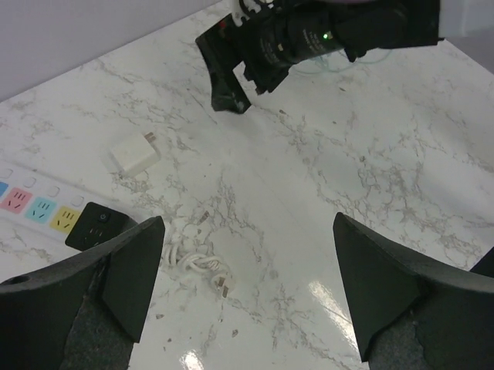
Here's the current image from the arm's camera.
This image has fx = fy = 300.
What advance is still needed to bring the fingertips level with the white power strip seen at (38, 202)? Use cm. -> roughly 18.0 cm
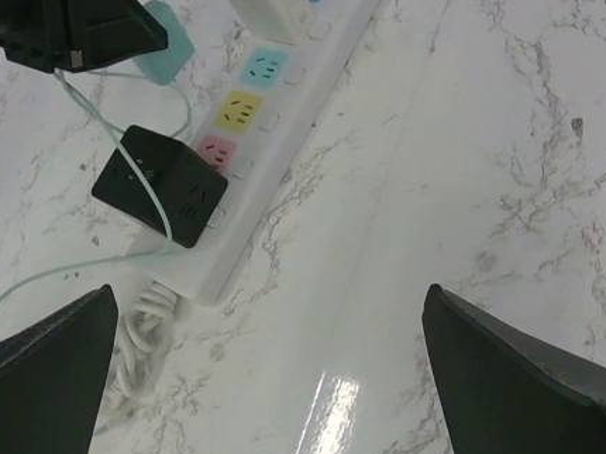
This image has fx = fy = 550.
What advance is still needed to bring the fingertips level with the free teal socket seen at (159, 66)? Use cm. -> roughly 26.8 cm
